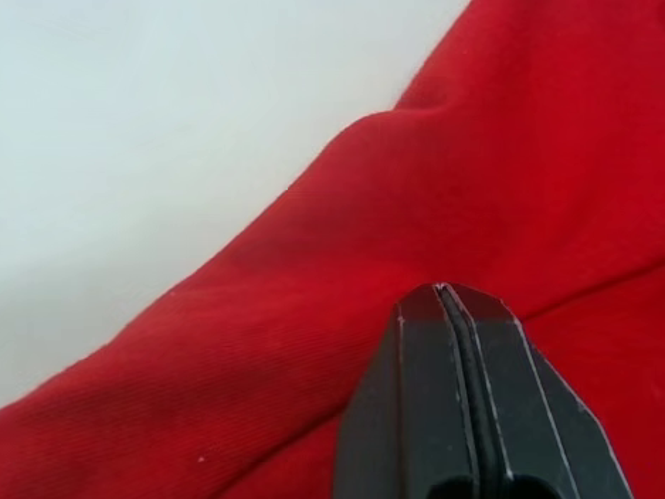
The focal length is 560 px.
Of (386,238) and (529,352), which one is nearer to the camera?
(529,352)

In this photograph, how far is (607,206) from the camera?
103mm

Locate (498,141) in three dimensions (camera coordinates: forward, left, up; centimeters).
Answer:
(10.9, -3.3, 2.1)

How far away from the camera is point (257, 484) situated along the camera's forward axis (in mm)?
83

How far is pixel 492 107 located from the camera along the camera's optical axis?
0.11 metres

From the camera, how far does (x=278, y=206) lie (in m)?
0.11

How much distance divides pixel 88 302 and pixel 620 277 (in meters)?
0.10

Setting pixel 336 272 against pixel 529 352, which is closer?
pixel 529 352

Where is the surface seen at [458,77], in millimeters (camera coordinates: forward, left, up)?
(117, -27, 36)

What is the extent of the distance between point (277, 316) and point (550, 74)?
78mm

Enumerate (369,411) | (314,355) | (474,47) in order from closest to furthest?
(369,411), (314,355), (474,47)

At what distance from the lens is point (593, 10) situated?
12.6cm

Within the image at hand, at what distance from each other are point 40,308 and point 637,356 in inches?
4.16

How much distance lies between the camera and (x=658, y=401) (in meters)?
0.09

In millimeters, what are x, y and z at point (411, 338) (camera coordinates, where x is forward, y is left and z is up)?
(70, -10, -11)

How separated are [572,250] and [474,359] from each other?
0.04 meters

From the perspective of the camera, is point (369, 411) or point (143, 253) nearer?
point (369, 411)

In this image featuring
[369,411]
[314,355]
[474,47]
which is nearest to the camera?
[369,411]

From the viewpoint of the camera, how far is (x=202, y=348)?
86 mm

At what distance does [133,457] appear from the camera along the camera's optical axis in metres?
0.08

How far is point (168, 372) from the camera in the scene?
0.277 ft

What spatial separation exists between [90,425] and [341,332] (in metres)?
0.04

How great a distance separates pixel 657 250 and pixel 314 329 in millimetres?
65
